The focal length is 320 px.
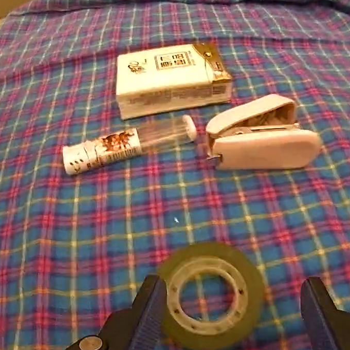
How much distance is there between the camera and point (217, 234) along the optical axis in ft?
0.489

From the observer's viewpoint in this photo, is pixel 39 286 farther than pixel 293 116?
No

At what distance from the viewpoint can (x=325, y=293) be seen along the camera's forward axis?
0.297 ft

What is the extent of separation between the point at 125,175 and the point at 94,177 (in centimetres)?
1.9

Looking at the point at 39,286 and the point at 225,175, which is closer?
the point at 39,286

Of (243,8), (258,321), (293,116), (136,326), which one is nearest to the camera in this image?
(136,326)

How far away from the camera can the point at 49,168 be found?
183 mm

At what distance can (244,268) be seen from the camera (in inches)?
5.06

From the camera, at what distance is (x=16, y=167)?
0.190 metres

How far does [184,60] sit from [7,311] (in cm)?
18.0

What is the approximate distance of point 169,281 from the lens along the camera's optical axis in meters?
0.129

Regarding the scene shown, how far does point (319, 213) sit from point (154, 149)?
0.099 meters

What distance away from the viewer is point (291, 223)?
5.84 inches

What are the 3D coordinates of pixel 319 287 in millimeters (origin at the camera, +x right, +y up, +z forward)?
(48, -38, 94)

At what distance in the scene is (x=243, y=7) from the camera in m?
0.317

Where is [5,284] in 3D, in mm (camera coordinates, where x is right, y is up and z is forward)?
(-90, -53, 140)

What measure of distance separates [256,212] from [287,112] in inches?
2.61
